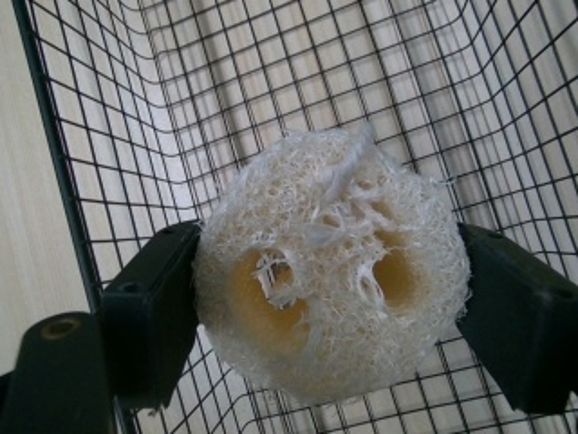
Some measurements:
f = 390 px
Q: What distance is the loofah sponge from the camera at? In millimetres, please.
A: The loofah sponge has a depth from the camera of 72 millimeters.
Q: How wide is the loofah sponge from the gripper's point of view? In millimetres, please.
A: For the loofah sponge, the width is 48 millimeters.
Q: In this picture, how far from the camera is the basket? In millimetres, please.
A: The range from the camera to the basket is 196 millimeters.
